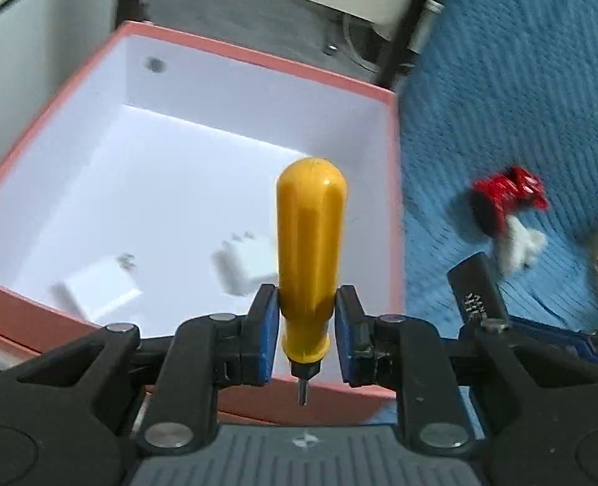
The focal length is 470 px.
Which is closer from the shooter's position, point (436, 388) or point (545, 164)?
point (436, 388)

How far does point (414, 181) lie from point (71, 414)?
54.3 cm

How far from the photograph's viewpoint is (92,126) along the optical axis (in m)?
0.460

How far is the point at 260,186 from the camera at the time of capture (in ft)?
1.711

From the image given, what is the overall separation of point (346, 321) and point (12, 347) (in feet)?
0.990

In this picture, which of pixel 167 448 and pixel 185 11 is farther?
pixel 185 11

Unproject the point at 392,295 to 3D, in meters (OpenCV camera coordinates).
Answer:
(0.069, 0.039, 0.341)

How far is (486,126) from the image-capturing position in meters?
0.520

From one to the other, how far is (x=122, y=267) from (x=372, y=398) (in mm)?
259

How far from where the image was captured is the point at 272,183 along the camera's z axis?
52.8 centimetres

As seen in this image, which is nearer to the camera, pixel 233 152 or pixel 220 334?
pixel 220 334

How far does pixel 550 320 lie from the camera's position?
1.688ft

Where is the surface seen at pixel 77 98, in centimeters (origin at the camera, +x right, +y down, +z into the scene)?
(-21.1, -13.2, 39.5)

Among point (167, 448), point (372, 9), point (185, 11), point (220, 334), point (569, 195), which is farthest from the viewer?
point (185, 11)

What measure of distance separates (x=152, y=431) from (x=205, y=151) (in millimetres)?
492

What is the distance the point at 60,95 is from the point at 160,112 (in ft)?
0.611

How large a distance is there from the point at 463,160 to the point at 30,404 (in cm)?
56.7

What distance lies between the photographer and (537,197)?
53.8cm

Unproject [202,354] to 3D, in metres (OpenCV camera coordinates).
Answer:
(-0.019, 0.022, 0.089)

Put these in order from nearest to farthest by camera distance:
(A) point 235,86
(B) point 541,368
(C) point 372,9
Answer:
(B) point 541,368, (C) point 372,9, (A) point 235,86

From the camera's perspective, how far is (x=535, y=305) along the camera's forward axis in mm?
525

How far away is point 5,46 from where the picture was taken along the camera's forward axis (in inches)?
17.96

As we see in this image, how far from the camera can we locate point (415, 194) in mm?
566
